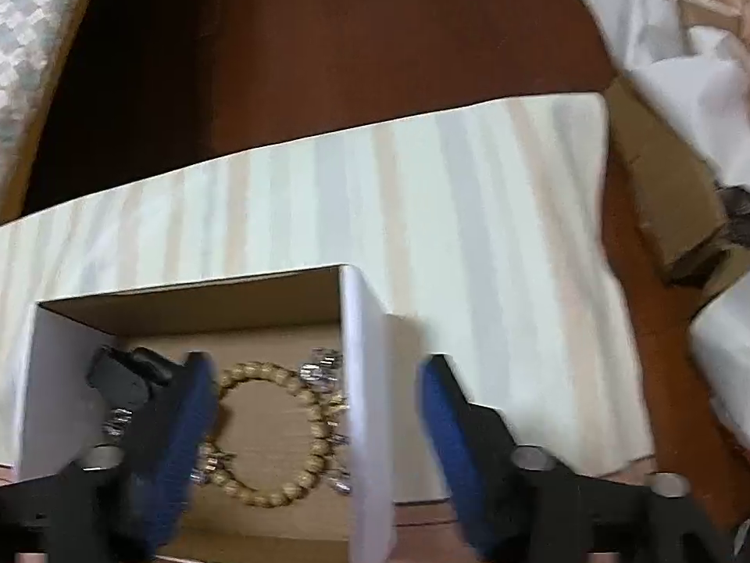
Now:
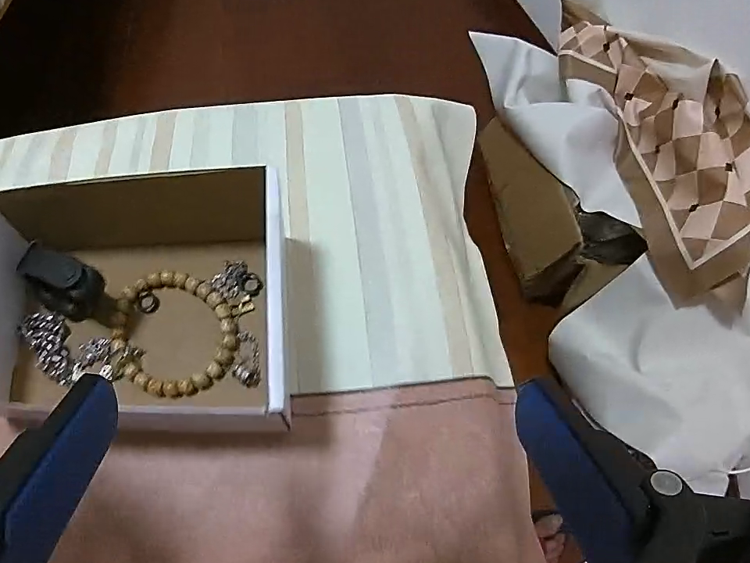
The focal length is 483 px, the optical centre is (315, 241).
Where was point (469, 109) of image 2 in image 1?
[595, 101]
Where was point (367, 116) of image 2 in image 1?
[474, 136]
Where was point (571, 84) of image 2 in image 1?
[694, 33]
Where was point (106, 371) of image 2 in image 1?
[196, 474]
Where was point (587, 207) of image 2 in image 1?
[725, 182]
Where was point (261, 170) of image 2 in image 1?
[335, 269]
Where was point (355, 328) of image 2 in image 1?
hidden
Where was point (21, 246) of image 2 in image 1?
[90, 347]
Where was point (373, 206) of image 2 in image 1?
[489, 262]
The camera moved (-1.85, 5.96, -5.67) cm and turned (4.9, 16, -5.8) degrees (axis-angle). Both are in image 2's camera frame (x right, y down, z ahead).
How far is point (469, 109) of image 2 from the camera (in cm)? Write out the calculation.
In image 1: (595, 101)
Lens distortion: too large to triangulate
Estimated depth: about 40.2 cm
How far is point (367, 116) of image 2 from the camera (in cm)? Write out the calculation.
In image 1: (474, 136)
Lens distortion: too large to triangulate
Estimated depth: about 34.8 cm
